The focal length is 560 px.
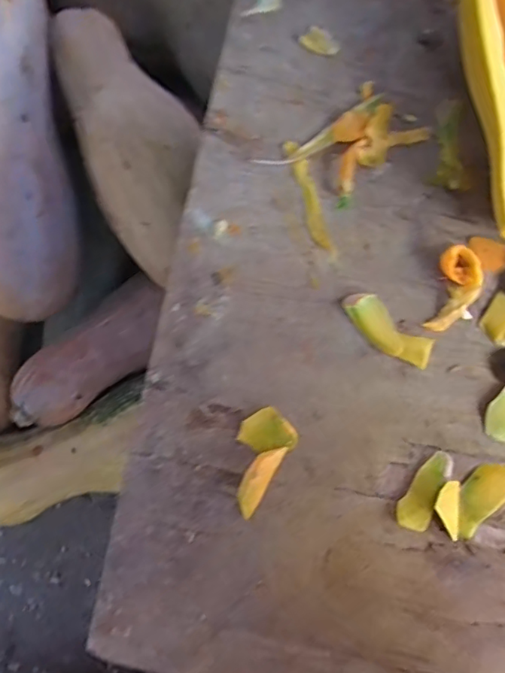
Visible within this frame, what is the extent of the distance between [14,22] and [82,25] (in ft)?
0.238

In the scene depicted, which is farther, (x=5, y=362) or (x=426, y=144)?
(x=5, y=362)

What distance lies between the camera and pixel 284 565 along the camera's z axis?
0.395 meters

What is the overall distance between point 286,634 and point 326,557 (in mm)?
59

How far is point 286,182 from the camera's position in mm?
460

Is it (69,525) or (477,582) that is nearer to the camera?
(477,582)

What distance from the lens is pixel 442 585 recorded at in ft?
1.301

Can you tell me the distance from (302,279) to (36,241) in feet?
1.018

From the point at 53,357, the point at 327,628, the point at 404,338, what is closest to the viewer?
the point at 327,628

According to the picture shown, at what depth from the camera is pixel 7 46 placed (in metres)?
0.580

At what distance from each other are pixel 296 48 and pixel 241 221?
6.52 inches

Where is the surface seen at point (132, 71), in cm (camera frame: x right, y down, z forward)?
(-12.7, -28.5, 61.7)

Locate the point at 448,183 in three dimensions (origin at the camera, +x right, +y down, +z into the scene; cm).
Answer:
(16.6, -12.9, 46.4)

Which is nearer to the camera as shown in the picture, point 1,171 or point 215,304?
point 215,304

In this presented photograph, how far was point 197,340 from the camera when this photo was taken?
16.98 inches

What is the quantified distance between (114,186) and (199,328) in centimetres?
21.4

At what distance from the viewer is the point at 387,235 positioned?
45.8cm

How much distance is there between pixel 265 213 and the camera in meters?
0.453

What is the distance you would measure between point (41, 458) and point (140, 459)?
0.957 feet

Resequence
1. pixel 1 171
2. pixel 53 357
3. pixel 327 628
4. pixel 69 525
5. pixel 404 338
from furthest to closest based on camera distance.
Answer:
pixel 69 525
pixel 53 357
pixel 1 171
pixel 404 338
pixel 327 628

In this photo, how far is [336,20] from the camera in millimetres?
491

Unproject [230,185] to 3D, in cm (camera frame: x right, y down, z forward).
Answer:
(-1.7, -12.3, 45.9)

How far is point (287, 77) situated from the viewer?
1.563 ft
